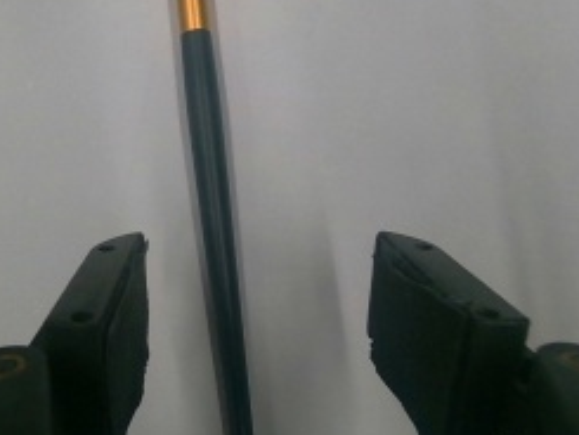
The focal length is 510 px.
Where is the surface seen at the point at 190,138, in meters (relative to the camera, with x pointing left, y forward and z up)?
(0.024, 0.124, 0.019)

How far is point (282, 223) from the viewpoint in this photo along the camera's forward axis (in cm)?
12.4

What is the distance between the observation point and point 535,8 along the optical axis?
12.9 centimetres

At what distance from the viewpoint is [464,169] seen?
12.6cm

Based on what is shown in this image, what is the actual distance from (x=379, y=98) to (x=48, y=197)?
0.084 meters

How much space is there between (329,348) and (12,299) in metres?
0.079

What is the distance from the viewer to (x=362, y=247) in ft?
0.408

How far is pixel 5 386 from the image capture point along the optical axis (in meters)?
0.057

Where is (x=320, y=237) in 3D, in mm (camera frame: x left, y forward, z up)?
(-7, 124, -5)

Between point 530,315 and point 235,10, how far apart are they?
100 mm

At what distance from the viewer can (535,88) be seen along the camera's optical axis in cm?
12.8

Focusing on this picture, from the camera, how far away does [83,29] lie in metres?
0.124

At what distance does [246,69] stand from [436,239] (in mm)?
60

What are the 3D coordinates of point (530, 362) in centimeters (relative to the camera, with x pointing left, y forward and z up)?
(-3.2, 7.4, -2.0)

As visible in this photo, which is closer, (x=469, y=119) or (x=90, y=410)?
(x=90, y=410)

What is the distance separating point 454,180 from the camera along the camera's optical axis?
12.6 centimetres

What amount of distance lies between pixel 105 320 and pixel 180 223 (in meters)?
0.056

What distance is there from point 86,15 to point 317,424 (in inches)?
4.53

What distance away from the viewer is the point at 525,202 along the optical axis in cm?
12.7

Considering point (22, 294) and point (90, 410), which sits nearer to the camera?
point (90, 410)

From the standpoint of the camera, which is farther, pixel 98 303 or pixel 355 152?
pixel 355 152
